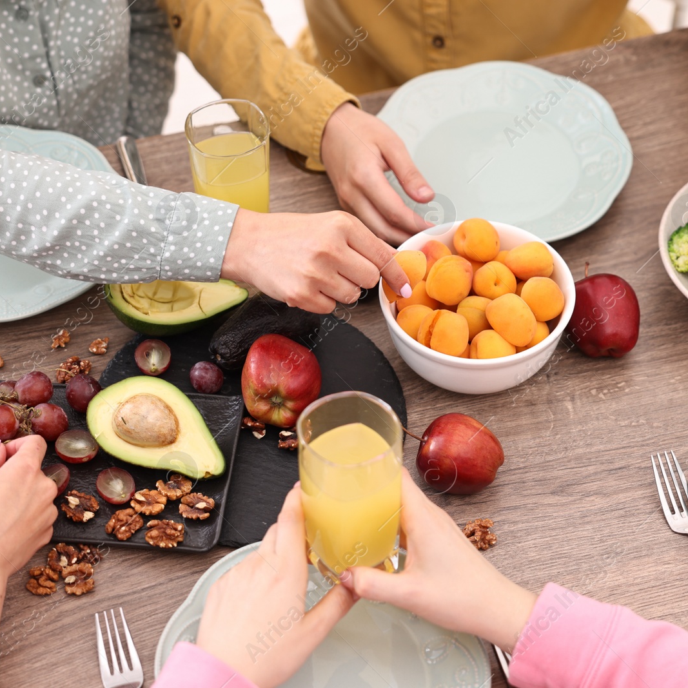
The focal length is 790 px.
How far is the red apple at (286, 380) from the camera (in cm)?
101.4
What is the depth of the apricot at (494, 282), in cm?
104.0
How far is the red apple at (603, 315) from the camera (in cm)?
107.0
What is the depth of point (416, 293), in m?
1.06
